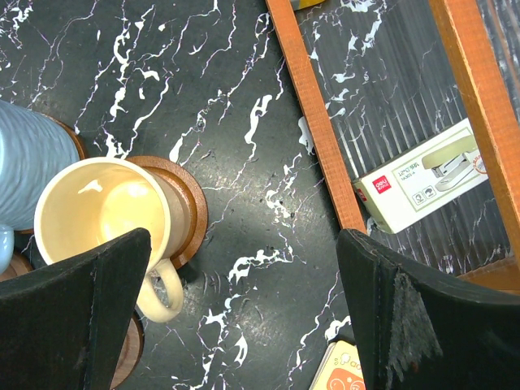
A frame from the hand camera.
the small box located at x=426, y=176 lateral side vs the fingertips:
right
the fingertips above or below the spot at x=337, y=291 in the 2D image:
above
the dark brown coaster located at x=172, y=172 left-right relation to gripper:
left
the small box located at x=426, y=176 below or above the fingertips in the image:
above
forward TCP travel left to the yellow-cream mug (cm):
7
